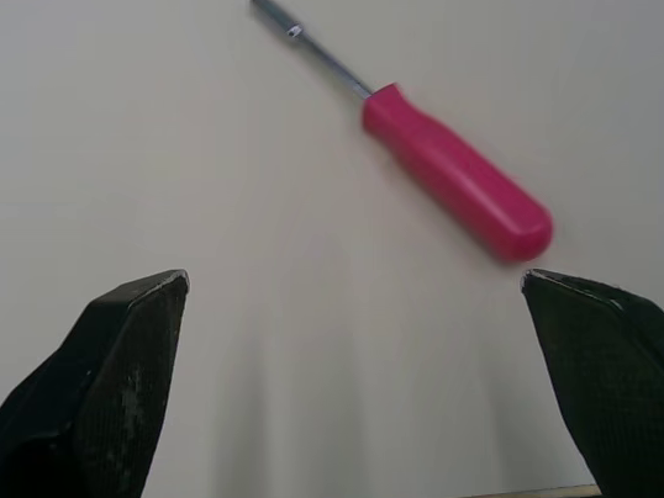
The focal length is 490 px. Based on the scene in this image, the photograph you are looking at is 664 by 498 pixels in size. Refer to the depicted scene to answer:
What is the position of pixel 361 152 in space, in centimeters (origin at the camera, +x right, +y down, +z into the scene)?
(1.1, -3.8, 18.9)

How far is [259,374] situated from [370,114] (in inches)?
4.17

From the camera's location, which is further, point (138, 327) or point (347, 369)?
point (347, 369)

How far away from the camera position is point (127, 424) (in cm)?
6.8

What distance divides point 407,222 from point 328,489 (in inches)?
3.59

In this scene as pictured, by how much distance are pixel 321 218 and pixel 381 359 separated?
0.177 feet

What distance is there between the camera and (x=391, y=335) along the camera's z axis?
0.160m

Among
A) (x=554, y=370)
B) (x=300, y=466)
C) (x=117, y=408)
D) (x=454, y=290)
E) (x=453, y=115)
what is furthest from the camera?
(x=453, y=115)

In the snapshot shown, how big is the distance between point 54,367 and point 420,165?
0.143m

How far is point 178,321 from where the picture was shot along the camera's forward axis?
0.092 meters

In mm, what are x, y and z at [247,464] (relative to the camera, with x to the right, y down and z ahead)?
(-25, 63, 144)

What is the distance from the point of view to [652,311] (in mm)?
72

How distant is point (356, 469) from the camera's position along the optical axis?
14.4 cm

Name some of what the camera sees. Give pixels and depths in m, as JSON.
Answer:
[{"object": "pink-handled screwdriver", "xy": [448, 176], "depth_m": 0.169}]

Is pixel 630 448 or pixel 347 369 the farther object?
pixel 347 369

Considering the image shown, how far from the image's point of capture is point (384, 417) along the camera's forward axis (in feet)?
0.492

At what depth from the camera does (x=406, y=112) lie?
0.601ft

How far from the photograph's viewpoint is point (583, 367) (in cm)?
8.2
